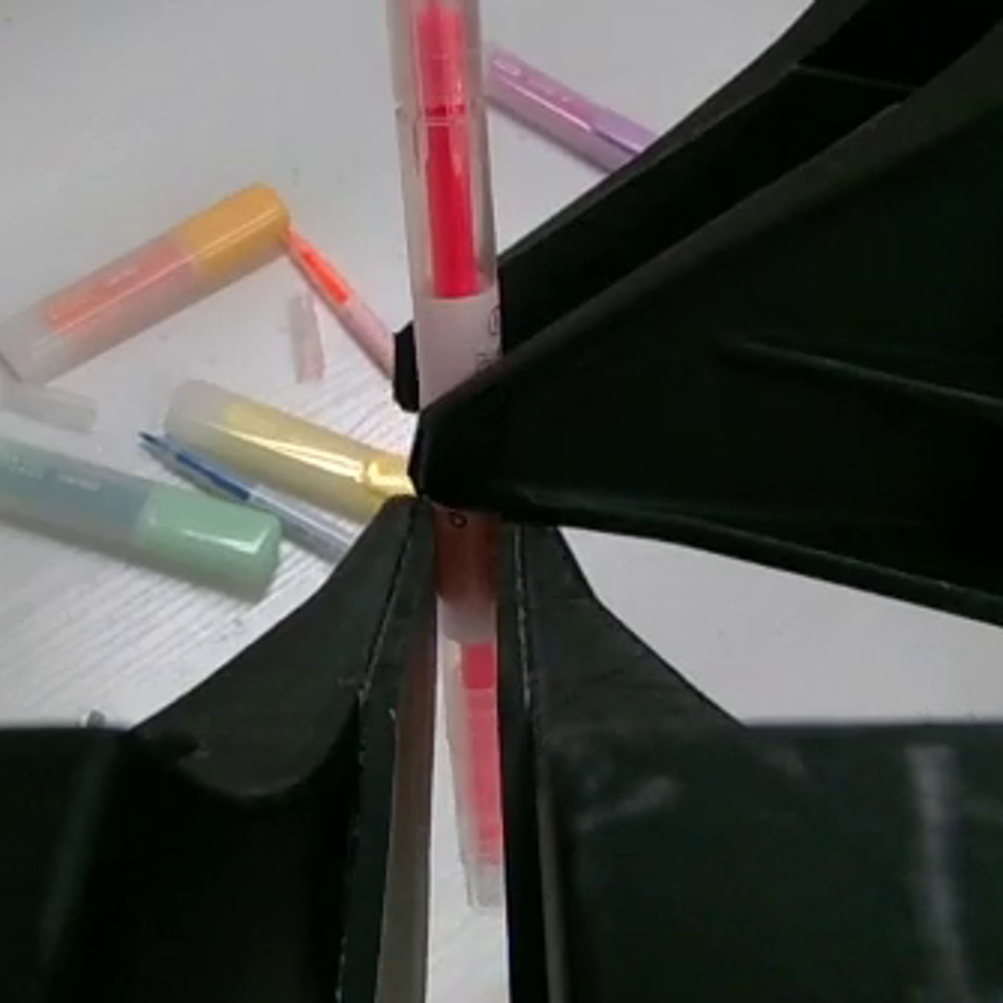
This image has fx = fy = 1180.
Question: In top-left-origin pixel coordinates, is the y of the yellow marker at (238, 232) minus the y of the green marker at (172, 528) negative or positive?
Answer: negative

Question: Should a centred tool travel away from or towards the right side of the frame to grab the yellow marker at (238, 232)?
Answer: away from

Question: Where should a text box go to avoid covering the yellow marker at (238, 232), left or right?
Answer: right

